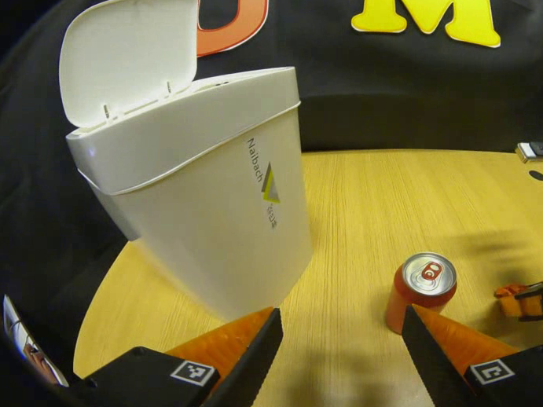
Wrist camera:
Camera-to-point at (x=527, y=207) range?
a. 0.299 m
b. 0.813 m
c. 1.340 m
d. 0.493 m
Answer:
a
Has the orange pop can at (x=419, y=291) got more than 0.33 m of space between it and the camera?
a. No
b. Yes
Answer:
a
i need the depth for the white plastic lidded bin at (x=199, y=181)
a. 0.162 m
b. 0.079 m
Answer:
a
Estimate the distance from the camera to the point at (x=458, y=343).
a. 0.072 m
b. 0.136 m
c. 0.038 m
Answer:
a
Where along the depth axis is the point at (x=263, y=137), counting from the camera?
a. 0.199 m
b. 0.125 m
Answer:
a
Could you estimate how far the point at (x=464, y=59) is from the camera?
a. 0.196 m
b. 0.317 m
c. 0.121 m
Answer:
b
